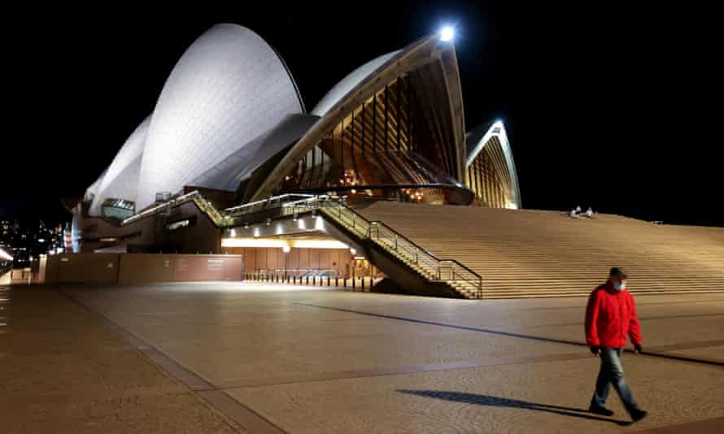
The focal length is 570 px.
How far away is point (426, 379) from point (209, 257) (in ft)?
70.8

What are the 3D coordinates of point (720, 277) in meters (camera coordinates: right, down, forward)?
(11.94, 2.02, 19.08)

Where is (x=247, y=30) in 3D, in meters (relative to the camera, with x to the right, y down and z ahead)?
(-8.35, -13.64, 41.84)

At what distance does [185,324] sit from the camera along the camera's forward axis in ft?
28.9

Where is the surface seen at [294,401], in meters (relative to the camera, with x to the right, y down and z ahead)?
(-0.48, 1.31, 4.07)

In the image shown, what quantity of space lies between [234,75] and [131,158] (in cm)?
1727

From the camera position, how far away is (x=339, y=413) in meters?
3.75

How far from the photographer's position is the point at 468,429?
344 centimetres

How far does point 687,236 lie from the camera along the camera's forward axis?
2559 cm

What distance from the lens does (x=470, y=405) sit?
3988mm

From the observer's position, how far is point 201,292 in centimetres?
1736

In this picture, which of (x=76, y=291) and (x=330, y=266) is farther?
(x=330, y=266)

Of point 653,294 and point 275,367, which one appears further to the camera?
point 653,294

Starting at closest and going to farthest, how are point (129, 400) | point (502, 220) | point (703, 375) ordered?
point (129, 400), point (703, 375), point (502, 220)

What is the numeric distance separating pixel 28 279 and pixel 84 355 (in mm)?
27687

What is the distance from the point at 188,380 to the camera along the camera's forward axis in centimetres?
469

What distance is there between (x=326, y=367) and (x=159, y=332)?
3.47 metres

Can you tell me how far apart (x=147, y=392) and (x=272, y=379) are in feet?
3.29

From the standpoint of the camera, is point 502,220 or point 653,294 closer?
point 653,294

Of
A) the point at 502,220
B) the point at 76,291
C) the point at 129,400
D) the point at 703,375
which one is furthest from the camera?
the point at 502,220

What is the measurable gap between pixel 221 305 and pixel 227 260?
13.5m

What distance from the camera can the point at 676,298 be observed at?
14.9 meters

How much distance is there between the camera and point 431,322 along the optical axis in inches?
362
